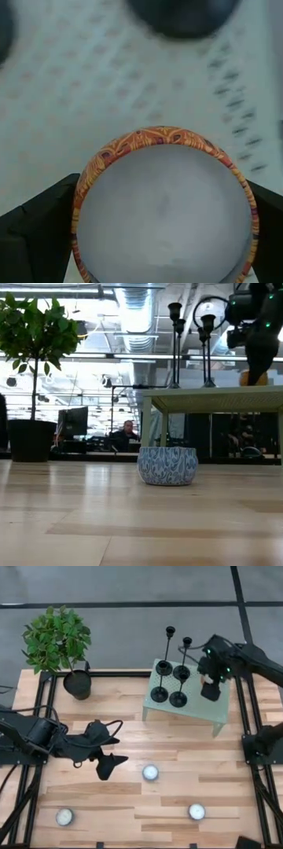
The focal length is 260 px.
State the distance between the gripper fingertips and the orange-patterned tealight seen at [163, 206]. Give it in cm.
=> 2.7 centimetres.
